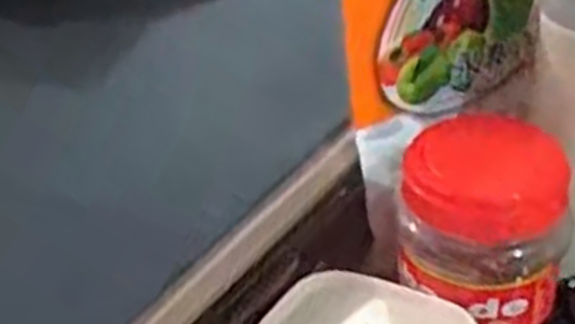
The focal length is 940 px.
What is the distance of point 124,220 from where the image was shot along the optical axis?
810 millimetres

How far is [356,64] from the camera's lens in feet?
1.75

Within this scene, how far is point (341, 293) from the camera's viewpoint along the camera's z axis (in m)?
0.53

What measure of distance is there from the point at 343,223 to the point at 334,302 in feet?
0.20

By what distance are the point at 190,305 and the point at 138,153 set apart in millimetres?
338

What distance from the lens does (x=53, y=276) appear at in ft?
2.57

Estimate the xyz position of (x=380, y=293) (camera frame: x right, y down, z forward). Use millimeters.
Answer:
(51, 74, 531)

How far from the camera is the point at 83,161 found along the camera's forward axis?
766 mm

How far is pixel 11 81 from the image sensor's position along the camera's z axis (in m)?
0.75

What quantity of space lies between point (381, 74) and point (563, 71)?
0.324 feet

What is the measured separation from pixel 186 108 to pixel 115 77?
74 millimetres

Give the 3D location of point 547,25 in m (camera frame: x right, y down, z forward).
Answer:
(0.140, -0.073, 0.517)

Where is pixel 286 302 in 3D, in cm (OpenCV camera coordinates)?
(-0.1, 7.8, 52.5)

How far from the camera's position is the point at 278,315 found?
1.698 ft

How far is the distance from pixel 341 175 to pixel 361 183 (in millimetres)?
16

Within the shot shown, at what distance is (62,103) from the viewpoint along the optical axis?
777 mm

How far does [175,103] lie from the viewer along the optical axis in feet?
2.65
